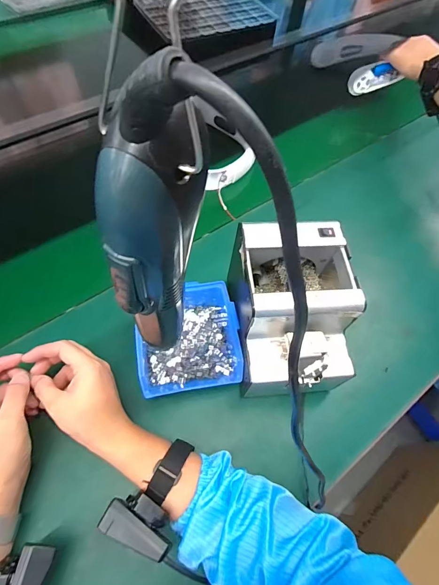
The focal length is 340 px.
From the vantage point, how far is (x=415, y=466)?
93.4 cm

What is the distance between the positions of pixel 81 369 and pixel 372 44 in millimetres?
1004

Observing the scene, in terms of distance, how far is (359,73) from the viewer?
28.77 inches

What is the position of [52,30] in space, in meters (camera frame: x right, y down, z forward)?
(-0.473, -0.746, 0.960)

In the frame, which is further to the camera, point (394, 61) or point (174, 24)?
point (174, 24)

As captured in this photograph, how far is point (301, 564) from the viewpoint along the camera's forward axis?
29.5cm

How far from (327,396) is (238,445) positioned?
14.0 centimetres

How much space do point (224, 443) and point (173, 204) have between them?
0.371 m

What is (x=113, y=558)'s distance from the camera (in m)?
0.357

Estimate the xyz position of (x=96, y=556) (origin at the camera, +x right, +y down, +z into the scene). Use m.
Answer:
(-0.129, 0.277, 0.354)

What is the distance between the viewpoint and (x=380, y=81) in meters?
0.751

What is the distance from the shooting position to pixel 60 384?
399mm

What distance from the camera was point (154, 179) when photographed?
0.106 meters

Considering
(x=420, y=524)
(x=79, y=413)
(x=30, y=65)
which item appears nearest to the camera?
(x=79, y=413)

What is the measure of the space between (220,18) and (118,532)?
43.07 inches

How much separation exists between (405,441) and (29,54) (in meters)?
1.614

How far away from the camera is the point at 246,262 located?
380 mm

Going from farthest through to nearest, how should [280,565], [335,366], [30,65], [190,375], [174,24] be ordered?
[30,65]
[174,24]
[190,375]
[335,366]
[280,565]

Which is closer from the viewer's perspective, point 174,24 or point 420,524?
point 420,524

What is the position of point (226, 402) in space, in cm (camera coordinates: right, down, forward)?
(0.9, 14.3, 43.9)

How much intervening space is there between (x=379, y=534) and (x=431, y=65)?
37.84 inches

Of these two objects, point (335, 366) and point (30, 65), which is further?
point (30, 65)

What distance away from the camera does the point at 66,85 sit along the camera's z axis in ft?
3.490
